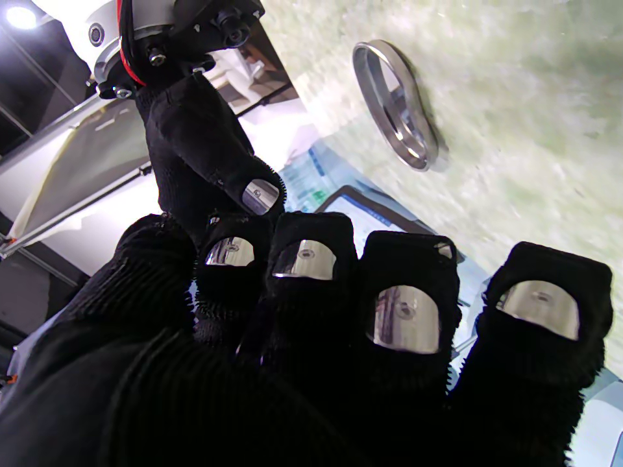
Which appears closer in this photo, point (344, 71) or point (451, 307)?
point (451, 307)

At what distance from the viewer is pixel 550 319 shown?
0.217 ft

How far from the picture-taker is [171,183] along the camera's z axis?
0.661ft

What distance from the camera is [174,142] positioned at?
7.39 inches

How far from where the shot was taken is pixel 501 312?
7.1cm

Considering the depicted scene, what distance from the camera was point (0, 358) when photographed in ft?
6.294

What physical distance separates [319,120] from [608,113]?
0.751 m

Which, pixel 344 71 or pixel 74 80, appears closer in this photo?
pixel 344 71

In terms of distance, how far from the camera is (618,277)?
1.075 feet

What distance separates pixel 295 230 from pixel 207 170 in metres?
0.111

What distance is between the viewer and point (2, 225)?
8.559 feet

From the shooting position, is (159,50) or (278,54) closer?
(159,50)

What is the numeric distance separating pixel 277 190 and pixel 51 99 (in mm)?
5271

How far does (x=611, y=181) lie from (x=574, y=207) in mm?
57

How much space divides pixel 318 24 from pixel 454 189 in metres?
0.327

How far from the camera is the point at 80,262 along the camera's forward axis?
10.296ft

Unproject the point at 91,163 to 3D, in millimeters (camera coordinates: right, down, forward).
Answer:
(-1009, -319, 1592)

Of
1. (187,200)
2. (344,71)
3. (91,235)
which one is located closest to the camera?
(187,200)

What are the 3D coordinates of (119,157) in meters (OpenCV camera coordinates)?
(-0.837, -0.333, 1.521)

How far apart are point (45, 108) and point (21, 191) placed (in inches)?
71.65

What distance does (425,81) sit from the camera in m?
0.399

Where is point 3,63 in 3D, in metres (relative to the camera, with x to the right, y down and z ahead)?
(-3.276, -1.800, 3.631)

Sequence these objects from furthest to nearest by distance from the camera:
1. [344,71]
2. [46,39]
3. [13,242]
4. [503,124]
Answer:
[46,39] > [13,242] > [344,71] > [503,124]
